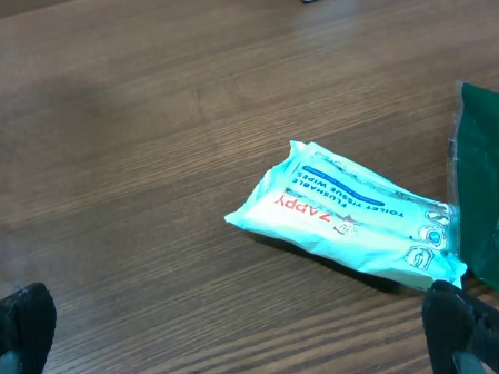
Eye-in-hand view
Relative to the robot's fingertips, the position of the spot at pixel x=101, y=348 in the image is lower.
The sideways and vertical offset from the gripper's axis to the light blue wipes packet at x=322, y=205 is 4.4 cm right and 2.8 cm down.
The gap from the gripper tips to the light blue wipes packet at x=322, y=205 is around 10.9 cm.
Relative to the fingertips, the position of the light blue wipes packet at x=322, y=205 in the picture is higher.
